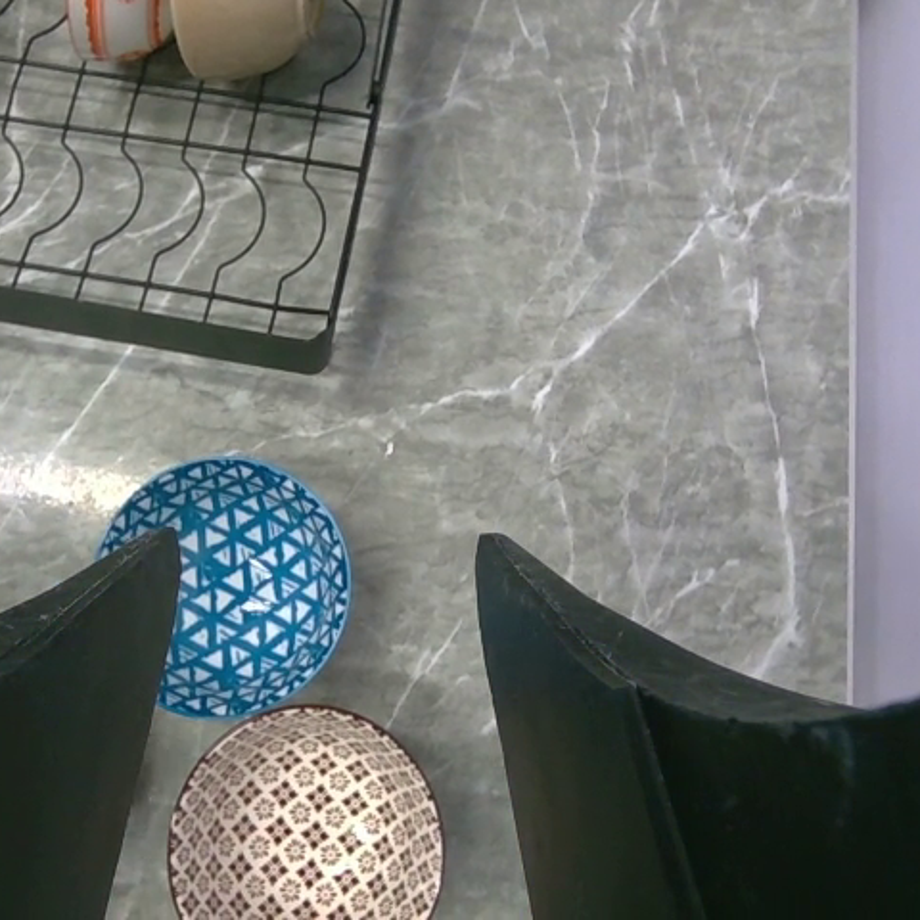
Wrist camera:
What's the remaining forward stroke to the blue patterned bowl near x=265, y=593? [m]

Estimated 0.112 m.

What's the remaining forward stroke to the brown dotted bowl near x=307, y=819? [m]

Estimated 0.011 m.

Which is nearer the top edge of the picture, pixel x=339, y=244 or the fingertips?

Pixel x=339, y=244 is nearer the top of the picture than the fingertips.

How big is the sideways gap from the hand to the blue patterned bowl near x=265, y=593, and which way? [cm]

Something like 3.9 cm left.

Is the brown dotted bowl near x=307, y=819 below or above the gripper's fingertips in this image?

The brown dotted bowl near x=307, y=819 appears below the gripper's fingertips in the image.

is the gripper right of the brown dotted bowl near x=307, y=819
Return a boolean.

True

